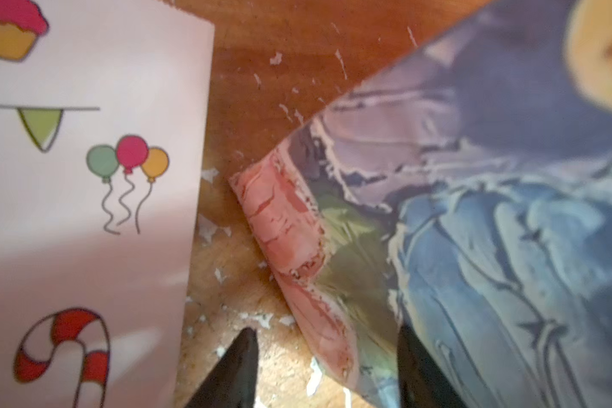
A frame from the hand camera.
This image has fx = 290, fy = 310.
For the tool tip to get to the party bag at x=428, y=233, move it 3 cm to the right, 4 cm up and 0 cm back.
